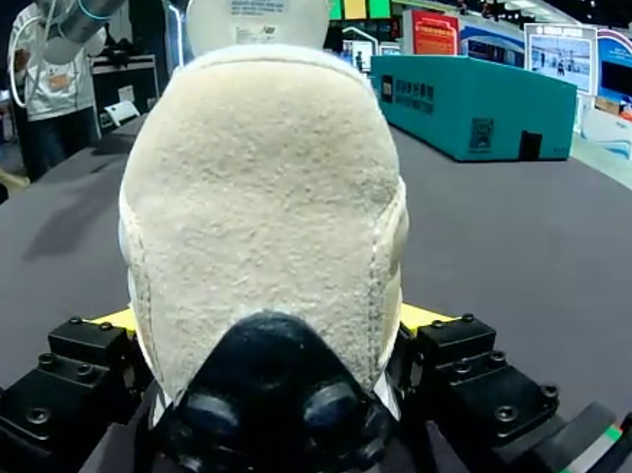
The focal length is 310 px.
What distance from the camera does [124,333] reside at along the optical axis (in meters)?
0.073

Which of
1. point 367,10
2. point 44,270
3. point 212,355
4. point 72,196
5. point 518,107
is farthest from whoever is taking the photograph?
point 367,10

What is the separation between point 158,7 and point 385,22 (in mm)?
5009

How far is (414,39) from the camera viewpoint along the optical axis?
569.9 centimetres

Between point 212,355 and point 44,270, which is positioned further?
point 44,270

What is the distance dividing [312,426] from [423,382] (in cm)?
4.1

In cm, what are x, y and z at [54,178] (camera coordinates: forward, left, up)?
(32.1, 38.0, 7.3)

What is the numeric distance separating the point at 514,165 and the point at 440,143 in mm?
122

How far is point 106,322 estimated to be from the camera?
0.074 m

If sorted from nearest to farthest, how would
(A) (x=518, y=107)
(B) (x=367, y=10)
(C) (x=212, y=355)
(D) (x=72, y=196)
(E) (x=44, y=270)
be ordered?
(C) (x=212, y=355) < (E) (x=44, y=270) < (D) (x=72, y=196) < (A) (x=518, y=107) < (B) (x=367, y=10)

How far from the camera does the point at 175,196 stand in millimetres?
56

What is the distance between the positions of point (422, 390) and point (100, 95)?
2.214m

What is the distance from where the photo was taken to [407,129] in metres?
0.504

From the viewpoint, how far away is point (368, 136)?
0.203ft

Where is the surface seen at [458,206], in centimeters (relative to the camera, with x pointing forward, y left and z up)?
(26.3, -13.3, 2.3)

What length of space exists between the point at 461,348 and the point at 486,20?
27.976 ft

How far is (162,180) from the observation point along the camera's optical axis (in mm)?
56

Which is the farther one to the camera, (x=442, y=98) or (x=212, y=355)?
(x=442, y=98)

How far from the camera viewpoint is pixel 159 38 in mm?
3952

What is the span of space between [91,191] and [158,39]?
5.461m

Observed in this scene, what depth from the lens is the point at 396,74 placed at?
1.643 ft

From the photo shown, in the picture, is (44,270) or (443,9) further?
(443,9)

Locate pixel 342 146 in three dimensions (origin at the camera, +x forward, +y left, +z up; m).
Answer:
(0.060, -0.006, 0.018)
